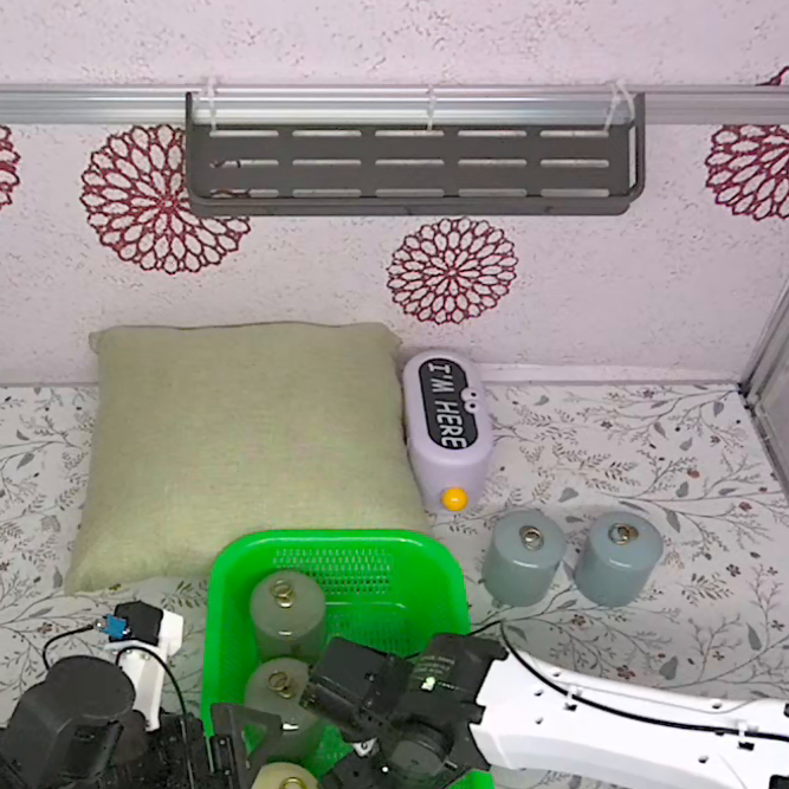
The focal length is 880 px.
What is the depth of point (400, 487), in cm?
101.0
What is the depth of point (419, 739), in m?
0.57
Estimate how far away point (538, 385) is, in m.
1.26
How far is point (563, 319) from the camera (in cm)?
121.6
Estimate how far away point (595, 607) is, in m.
1.02
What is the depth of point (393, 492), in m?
1.00
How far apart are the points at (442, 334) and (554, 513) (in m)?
0.30
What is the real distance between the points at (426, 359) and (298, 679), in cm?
47.5
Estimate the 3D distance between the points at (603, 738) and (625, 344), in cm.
85.3
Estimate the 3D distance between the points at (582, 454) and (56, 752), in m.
0.85
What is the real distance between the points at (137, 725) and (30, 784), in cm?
13.2
